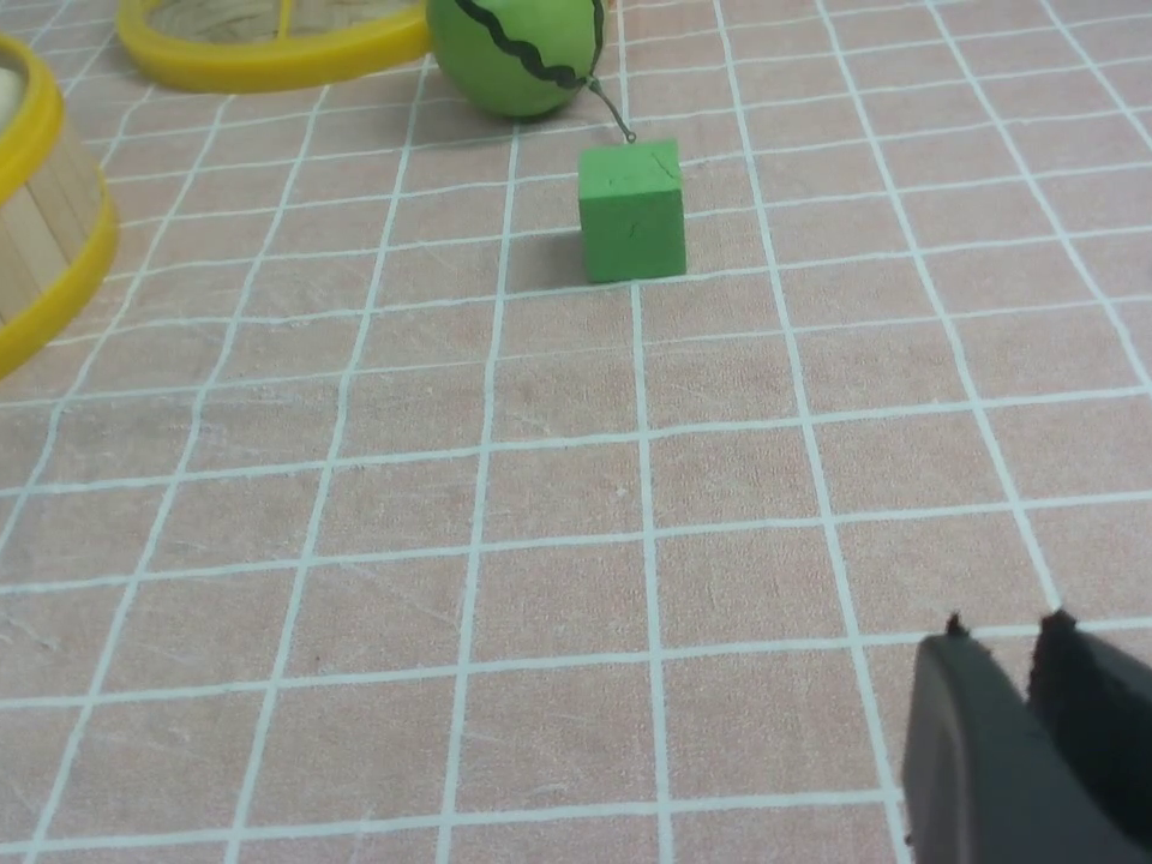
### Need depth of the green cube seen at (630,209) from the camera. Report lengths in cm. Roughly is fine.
About 38 cm.

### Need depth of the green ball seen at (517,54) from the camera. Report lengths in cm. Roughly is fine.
About 45 cm.

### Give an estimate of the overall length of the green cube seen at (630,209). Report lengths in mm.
About 51 mm.

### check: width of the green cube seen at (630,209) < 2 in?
Yep.

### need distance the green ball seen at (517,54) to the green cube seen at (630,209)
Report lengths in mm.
About 116 mm.

